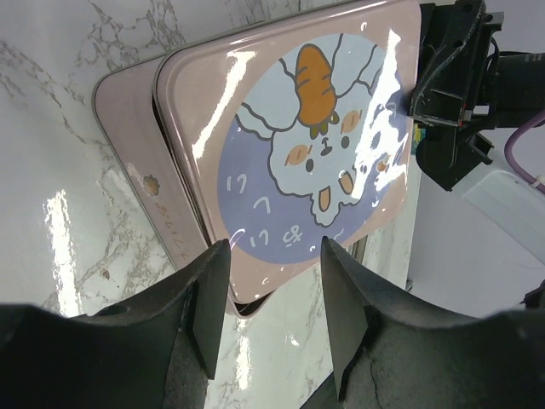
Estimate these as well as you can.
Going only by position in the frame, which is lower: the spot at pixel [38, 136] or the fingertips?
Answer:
The fingertips.
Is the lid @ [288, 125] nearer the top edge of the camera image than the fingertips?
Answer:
Yes.
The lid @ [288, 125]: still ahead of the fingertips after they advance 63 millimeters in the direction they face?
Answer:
Yes.
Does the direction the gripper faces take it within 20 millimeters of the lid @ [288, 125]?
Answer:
Yes.
